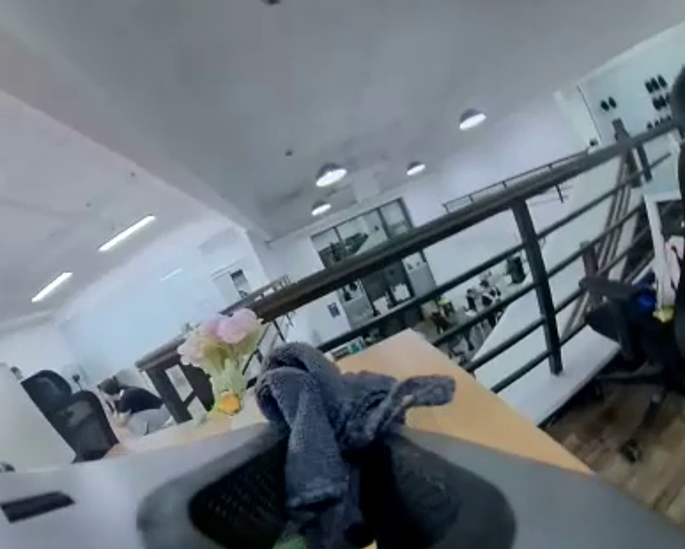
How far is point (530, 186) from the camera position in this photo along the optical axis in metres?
0.95

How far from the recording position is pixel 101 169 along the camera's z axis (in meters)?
2.87

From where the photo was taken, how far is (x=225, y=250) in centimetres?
506.1

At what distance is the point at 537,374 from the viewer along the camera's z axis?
3.656 feet

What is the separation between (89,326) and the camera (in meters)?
4.26

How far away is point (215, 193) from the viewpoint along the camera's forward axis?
2655mm

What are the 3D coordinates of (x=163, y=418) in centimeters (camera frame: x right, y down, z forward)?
(-175.9, 140.9, 211.4)

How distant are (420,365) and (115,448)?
3.919 ft

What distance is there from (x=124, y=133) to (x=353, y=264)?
1.46m

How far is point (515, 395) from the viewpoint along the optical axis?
42.66 inches

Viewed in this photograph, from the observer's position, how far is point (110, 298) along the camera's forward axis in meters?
4.43

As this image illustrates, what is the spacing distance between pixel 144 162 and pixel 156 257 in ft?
13.29

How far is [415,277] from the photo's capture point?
816.7 cm

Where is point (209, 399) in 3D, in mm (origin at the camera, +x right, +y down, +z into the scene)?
(-465, 436, 820)

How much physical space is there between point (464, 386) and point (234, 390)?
0.41 meters

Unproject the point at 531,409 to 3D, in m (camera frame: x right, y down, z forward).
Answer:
(0.847, 0.589, 0.966)
